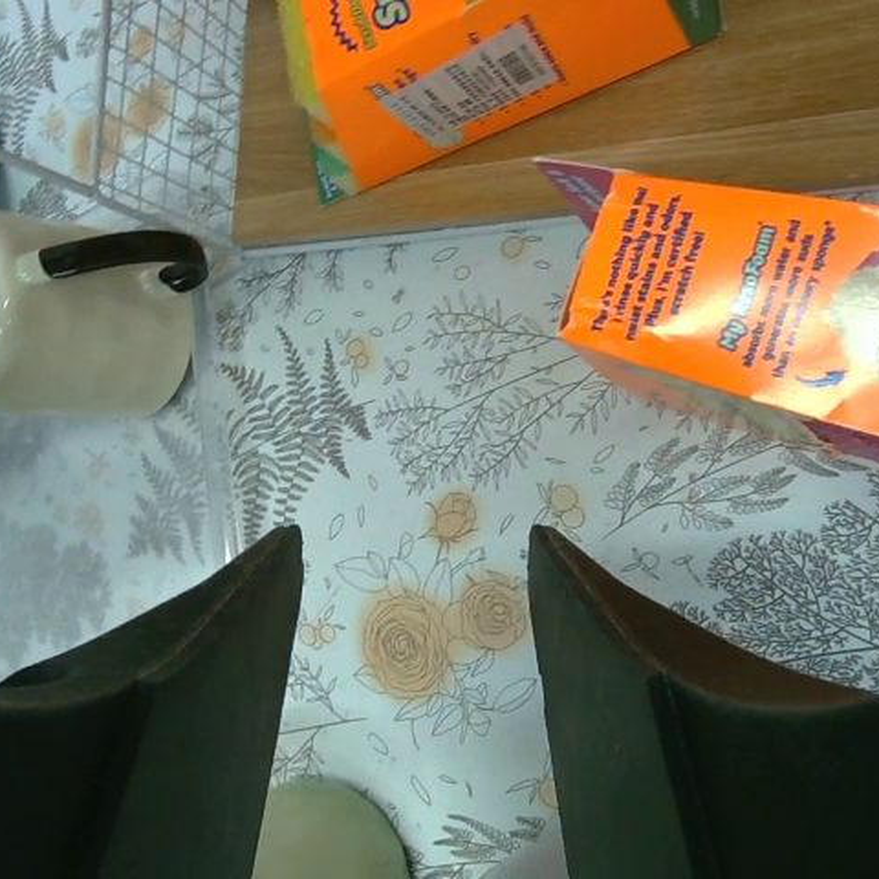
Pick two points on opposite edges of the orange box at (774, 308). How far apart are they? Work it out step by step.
True span ≈ 4.0 cm
Endpoints: (762, 401), (789, 194)
Span in the image = √((789 - 762)² + (401 - 194)²) = 209 px
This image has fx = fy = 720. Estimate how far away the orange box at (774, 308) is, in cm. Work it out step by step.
Depth = focal length · true span / span in the image = 720 · 4.0 / 209 = 13.8 cm
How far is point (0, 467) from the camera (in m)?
0.420
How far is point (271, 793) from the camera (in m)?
0.293
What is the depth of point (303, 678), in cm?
31.3
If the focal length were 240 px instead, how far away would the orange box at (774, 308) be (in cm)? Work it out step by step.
Depth = focal length · true span / span in the image = 240 · 4.0 / 209 = 4.6 cm
